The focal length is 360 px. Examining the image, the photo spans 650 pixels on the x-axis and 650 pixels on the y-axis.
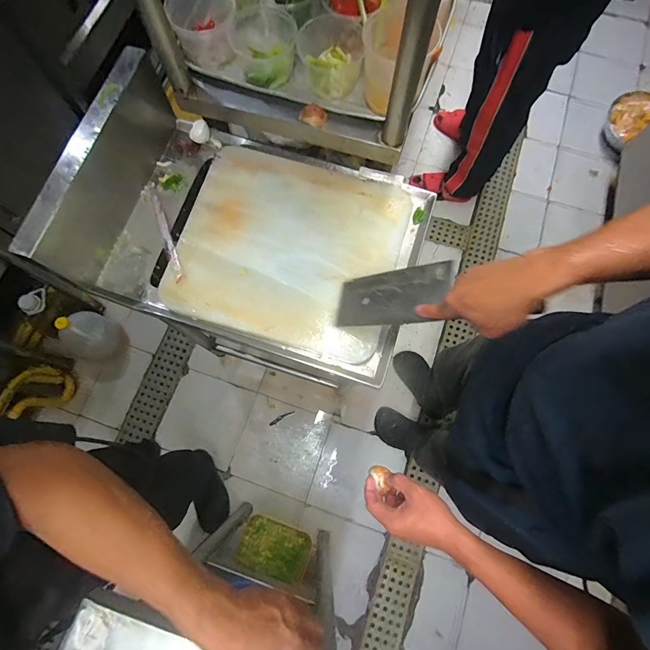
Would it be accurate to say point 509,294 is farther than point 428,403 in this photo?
No

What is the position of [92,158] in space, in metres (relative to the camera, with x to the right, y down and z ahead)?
(-0.426, -0.304, 0.661)

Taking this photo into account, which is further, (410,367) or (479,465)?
(410,367)

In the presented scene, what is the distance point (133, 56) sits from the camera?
60.9cm

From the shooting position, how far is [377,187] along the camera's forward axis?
0.686 meters

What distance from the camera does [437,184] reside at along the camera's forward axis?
58.16 inches

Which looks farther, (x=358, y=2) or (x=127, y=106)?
(x=127, y=106)

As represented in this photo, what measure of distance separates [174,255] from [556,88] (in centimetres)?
196.7

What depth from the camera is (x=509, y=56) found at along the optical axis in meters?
0.947

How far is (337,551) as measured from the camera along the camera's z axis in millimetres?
1190

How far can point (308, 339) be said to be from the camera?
0.611 metres

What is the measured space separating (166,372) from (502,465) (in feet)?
4.005

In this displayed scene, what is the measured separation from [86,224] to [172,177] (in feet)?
0.583

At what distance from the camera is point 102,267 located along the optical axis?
25.85 inches

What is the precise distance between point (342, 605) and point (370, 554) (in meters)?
0.172

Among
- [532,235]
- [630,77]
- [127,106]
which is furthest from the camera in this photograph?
[630,77]

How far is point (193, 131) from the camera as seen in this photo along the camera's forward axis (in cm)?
72.1

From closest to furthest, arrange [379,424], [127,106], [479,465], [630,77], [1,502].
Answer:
[1,502], [479,465], [127,106], [379,424], [630,77]

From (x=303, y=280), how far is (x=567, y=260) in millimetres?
402

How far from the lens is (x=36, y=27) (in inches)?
40.67

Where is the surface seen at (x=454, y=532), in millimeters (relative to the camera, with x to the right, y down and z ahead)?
(162, 262, 452)

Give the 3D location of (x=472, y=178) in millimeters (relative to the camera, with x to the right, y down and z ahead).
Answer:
(574, -569, 1420)

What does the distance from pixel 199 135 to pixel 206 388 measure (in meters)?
0.915
